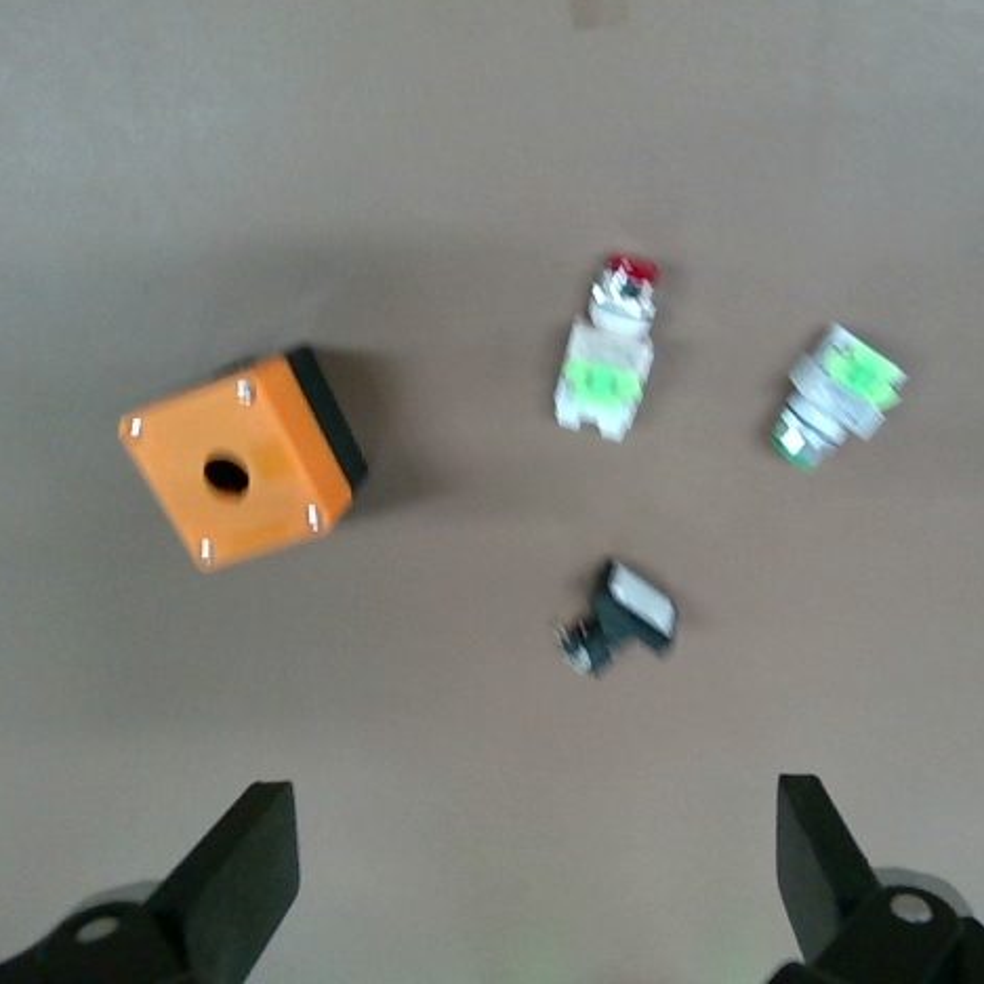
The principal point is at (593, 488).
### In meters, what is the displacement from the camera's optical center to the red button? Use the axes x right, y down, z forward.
(0.006, -0.062, 0.376)

